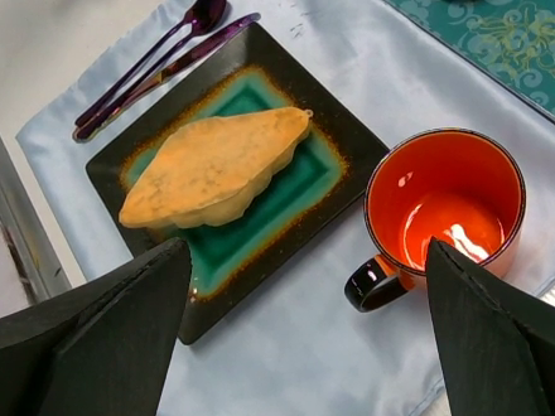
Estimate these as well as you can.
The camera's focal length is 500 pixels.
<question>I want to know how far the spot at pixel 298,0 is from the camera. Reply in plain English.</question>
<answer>The spot at pixel 298,0 lies at roughly 468 millimeters from the camera.</answer>
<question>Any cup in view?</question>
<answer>Yes</answer>
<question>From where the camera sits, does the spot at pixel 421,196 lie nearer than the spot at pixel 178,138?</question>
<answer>Yes</answer>
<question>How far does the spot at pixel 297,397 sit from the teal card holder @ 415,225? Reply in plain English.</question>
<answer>No teal card holder in view, so I can't say.</answer>
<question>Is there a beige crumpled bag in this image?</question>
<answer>No</answer>
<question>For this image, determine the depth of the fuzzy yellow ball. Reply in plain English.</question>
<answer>There isn't a fuzzy yellow ball in this view.</answer>
